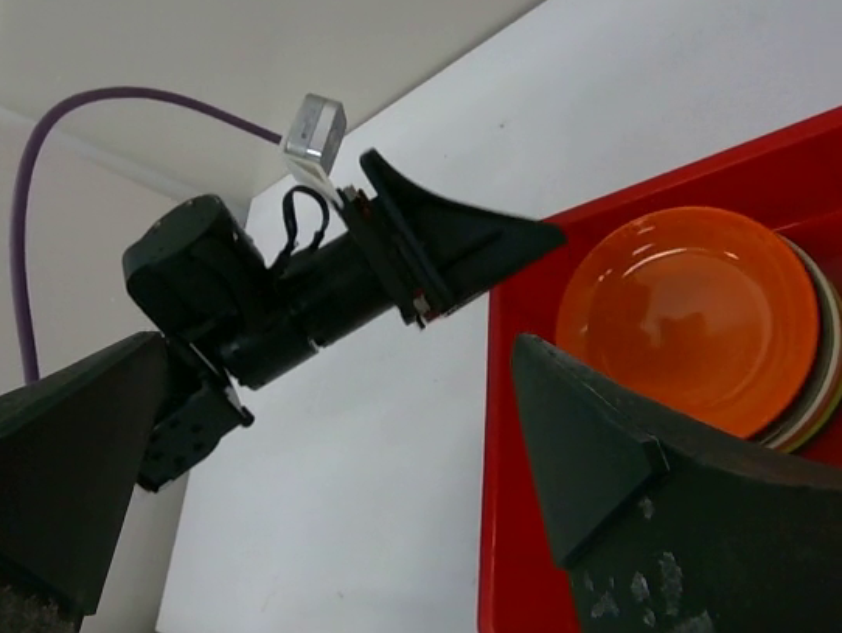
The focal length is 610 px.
the bin at pixel (516, 523) distance from viewpoint - 38 cm
the bin at pixel (516, 523) horizontal offset from tool tip - 11 cm right
